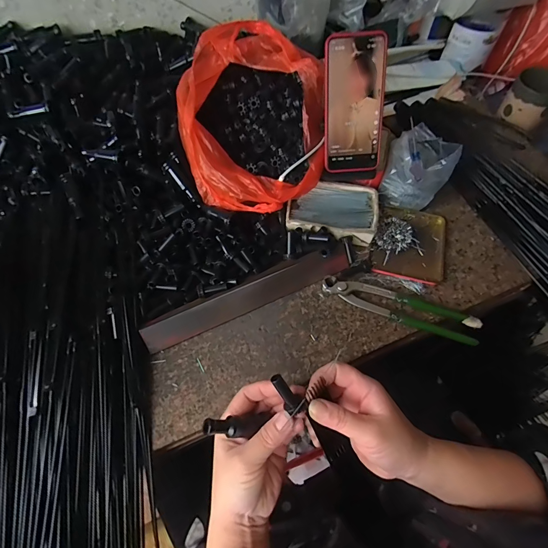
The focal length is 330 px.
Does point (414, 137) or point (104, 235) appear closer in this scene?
point (104, 235)

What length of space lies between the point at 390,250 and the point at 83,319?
0.410m

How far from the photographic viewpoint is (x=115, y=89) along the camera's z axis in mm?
543

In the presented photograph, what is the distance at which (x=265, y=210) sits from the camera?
1.488 feet

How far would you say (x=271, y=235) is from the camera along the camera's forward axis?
0.463m

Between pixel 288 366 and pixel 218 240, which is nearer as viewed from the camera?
pixel 288 366

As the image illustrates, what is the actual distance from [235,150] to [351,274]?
256 mm

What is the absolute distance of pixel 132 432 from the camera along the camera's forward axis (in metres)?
0.363

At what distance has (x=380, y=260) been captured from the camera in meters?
0.468

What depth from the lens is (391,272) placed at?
1.510ft

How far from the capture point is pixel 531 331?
1.075 m

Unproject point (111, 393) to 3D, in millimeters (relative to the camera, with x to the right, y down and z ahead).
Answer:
(-184, 136, 372)

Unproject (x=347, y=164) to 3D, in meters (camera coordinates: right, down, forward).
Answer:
(0.105, -0.155, 0.467)

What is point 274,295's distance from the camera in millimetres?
445

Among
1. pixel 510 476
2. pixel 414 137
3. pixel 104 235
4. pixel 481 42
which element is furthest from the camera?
pixel 481 42

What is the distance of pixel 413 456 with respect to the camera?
0.269m

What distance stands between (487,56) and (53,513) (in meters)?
1.014

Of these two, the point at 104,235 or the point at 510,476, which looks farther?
the point at 104,235

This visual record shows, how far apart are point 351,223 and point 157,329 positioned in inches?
11.90

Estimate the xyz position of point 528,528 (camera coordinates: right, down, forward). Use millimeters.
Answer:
(171, 170, 220)

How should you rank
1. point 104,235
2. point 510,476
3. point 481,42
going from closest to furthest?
point 510,476 → point 104,235 → point 481,42

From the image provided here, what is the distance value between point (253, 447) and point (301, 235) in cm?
27.5

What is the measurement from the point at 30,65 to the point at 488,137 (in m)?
0.778
